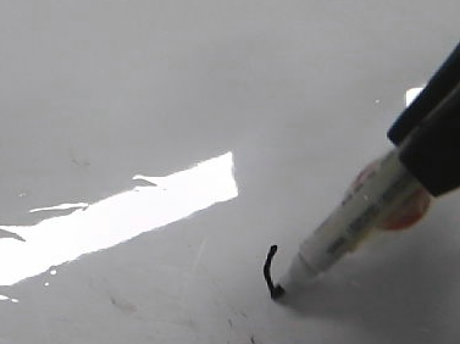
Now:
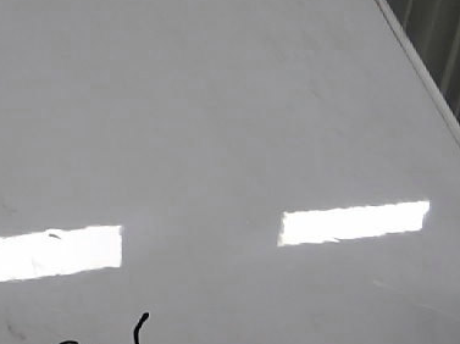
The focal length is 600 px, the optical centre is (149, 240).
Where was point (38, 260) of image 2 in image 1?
[129, 214]
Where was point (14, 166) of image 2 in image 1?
[76, 112]
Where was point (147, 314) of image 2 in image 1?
[274, 246]
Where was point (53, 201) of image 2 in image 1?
[131, 142]
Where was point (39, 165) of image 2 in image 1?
[106, 103]
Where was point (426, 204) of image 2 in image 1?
out of view
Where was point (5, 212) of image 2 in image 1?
[79, 168]
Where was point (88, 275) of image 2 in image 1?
[193, 217]
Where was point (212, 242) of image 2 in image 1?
[339, 140]
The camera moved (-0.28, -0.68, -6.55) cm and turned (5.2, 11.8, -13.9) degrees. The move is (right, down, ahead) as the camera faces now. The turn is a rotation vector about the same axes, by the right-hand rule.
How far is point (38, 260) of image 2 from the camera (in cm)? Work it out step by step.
Same point in image 1: (129, 214)
Lens distortion: small
Without the rotation = (129, 214) rotated by (-5.2, -11.8, 13.9) degrees = (4, 249)
Shift in x = 4 - 38 = -34 px
Pixels from centre = 4 - 149 = -145 px
Depth = (focal length * move right - pixels from centre * move ahead) / shift = (600 * (-0.28) - (-145) * (-6.55)) / (-34) = (-168 - 949.75) / (-34) = -1117.75 / (-34) = 32.9 cm
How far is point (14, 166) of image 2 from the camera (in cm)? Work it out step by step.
Same point in image 1: (76, 112)
Lens distortion: small
Without the rotation = (76, 112) rotated by (-5.2, -11.8, 13.9) degrees = (-23, 134)
Shift in x = -23 - 14 = -37 px
Pixels from centre = -23 - 149 = -172 px
Depth = (focal length * move right - pixels from centre * move ahead) / shift = (600 * (-0.28) - (-172) * (-6.55)) / (-37) = (-168 - 1126.6) / (-37) = -1294.6 / (-37) = 35.0 cm
